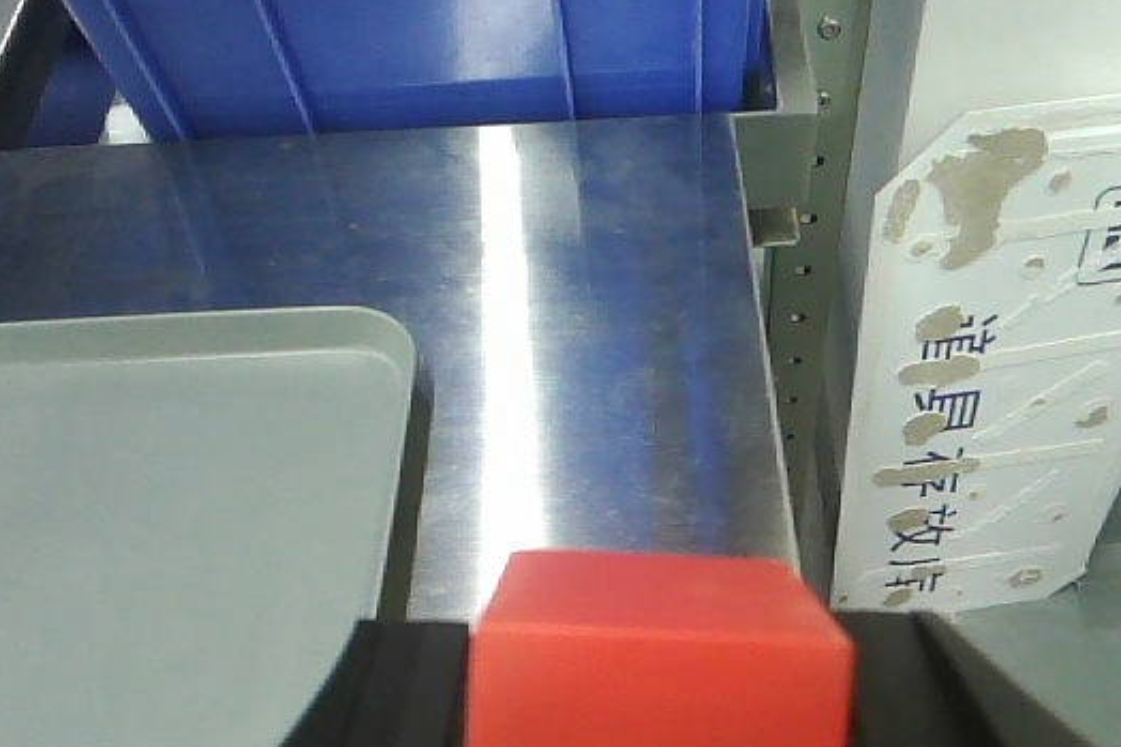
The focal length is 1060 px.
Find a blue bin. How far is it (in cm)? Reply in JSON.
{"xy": [227, 28], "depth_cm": 49.6}
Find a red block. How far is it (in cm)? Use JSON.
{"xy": [659, 694], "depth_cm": 8.4}
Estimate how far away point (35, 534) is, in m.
0.378
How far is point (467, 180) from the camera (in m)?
0.503
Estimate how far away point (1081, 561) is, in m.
1.206
